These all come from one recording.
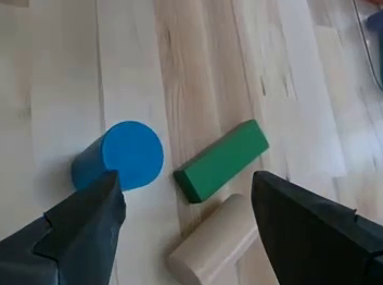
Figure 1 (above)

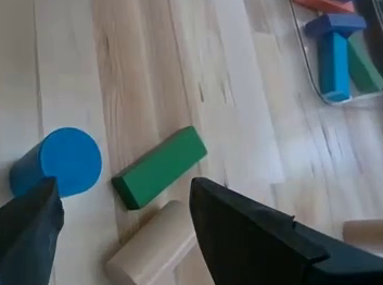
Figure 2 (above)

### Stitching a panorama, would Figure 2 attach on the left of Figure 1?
no

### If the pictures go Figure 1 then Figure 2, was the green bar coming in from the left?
no

